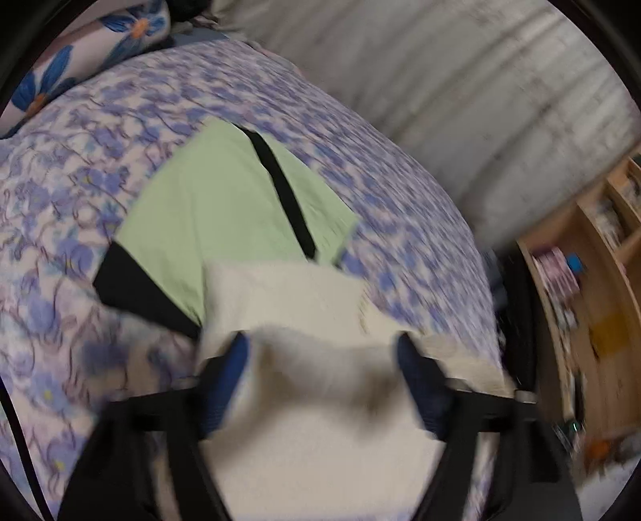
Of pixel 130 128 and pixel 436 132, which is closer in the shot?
pixel 130 128

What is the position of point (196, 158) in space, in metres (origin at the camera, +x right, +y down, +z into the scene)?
(-0.158, -0.146, 0.267)

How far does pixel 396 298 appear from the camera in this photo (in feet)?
1.524

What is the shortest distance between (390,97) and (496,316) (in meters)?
1.230

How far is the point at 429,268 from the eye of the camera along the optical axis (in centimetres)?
61.0

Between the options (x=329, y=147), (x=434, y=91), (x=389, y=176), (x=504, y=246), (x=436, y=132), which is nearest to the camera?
(x=329, y=147)

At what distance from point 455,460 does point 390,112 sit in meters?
1.279

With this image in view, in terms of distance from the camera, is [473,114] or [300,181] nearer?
[300,181]

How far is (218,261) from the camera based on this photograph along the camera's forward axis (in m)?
0.247

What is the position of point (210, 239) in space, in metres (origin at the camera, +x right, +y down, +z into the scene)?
(-0.117, -0.035, 0.249)

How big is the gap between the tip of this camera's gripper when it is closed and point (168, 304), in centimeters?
16.0

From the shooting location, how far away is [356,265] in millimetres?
437

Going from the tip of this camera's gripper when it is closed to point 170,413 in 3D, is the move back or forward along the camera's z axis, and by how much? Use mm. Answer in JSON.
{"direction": "back", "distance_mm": 76}

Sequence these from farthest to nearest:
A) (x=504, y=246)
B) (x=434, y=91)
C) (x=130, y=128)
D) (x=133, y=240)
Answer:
(x=504, y=246)
(x=434, y=91)
(x=130, y=128)
(x=133, y=240)

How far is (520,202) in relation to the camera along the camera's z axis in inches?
36.92

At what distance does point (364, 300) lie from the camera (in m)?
0.391

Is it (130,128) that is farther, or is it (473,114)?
(473,114)

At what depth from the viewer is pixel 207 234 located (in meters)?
0.248

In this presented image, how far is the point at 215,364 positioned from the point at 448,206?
3.842ft

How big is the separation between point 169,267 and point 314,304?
18.0cm

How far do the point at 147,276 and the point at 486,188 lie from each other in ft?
4.756

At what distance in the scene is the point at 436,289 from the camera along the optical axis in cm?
58.8

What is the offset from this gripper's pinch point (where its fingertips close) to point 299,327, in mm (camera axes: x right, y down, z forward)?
(-22, 30, 153)

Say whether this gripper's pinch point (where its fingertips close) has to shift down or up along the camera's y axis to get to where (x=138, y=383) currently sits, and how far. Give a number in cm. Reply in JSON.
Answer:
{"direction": "down", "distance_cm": 7.1}

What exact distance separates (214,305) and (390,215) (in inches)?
19.35

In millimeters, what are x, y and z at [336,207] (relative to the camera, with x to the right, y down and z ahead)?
(27, -100, 376)

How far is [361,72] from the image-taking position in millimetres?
848
